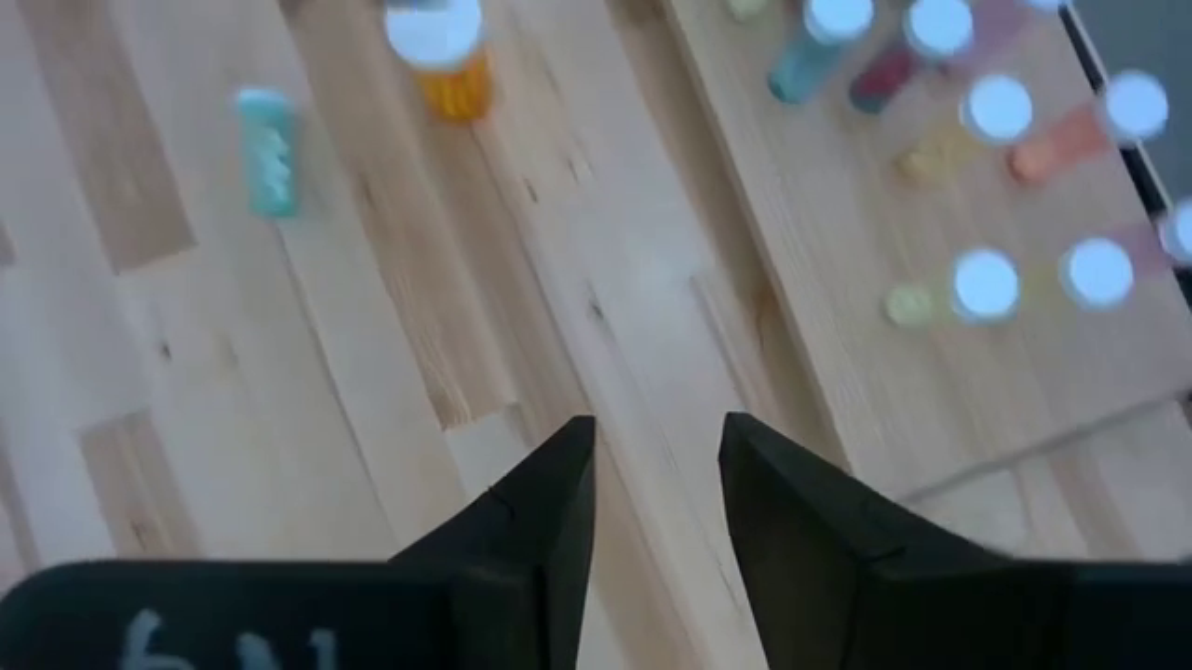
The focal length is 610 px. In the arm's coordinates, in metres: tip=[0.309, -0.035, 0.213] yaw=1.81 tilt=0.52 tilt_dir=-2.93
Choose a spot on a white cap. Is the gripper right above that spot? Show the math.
White cap: pixel (982, 280)
Spot straight below the gripper: (617, 437)
Offset right in the image ~ 0.141 m
Offset up in the image ~ 0.061 m
Image right, in the arm's axes = (cos(yaw), sin(yaw)) = (cos(1.81), sin(1.81)) = (-0.237, 0.972)
Image up, in the arm's axes = (-sin(yaw), cos(yaw)) = (-0.972, -0.237)
Move = offset right * image right + offset up * image up = 0.141 * (-0.237, 0.972) + 0.061 * (-0.972, -0.237) = (-0.093, 0.123) m
New position = tip + move = (0.309, -0.035) + (-0.093, 0.123) = (0.216, 0.088) m
Length of the move = sqrt((-0.093)**2 + 0.123**2) = 0.154 m
Lined up (within 0.02 m)? 0.154 >= 0.02, so no
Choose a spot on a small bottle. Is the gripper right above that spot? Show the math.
Small bottle: pixel (436, 28)
Spot straight below the gripper: (617, 437)
Offset right in the image ~ -0.085 m
Offset up in the image ~ 0.186 m
Image right, in the arm's axes = (cos(yaw), sin(yaw)) = (cos(1.81), sin(1.81)) = (-0.237, 0.972)
Image up, in the arm's axes = (-sin(yaw), cos(yaw)) = (-0.972, -0.237)
Move = offset right * image right + offset up * image up = -0.085 * (-0.237, 0.972) + 0.186 * (-0.972, -0.237) = (-0.161, -0.127) m
New position = tip + move = (0.309, -0.035) + (-0.161, -0.127) = (0.148, -0.162) m
Length of the move = sqrt((-0.161)**2 + (-0.127)**2) = 0.205 m
Lined up (within 0.02 m)? 0.205 >= 0.02, so no
